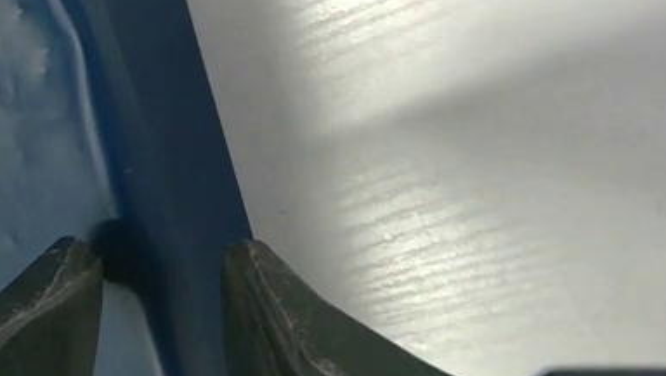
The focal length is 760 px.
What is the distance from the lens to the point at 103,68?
137mm

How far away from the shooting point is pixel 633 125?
172 mm

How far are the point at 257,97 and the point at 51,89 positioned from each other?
65mm

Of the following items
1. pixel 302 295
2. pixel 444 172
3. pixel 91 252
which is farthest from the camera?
pixel 444 172

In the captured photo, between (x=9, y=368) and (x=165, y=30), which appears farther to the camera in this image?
(x=165, y=30)

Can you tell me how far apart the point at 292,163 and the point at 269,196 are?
0.45 inches

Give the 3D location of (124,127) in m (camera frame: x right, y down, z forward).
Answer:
(-0.040, -0.012, 0.141)

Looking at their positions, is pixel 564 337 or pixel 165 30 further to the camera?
pixel 564 337

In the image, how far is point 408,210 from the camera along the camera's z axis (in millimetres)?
191

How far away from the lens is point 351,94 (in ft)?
0.609

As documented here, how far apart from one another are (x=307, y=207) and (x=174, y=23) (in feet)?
0.191

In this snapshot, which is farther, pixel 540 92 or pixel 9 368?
pixel 540 92

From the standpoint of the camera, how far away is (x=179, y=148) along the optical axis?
16.3cm

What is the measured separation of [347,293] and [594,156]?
0.221ft

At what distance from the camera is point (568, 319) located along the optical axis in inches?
7.43

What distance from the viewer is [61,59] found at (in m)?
0.135

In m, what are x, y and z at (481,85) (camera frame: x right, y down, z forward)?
(0.032, -0.023, 0.177)

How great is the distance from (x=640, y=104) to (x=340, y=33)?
0.065 metres

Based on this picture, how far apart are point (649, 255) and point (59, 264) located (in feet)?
0.415

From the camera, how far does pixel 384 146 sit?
0.615 feet

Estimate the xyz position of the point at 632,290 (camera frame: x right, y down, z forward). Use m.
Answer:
(0.064, 0.022, 0.183)

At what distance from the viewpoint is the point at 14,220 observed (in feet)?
0.484

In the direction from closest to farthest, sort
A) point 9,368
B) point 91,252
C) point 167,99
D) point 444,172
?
1. point 9,368
2. point 91,252
3. point 167,99
4. point 444,172
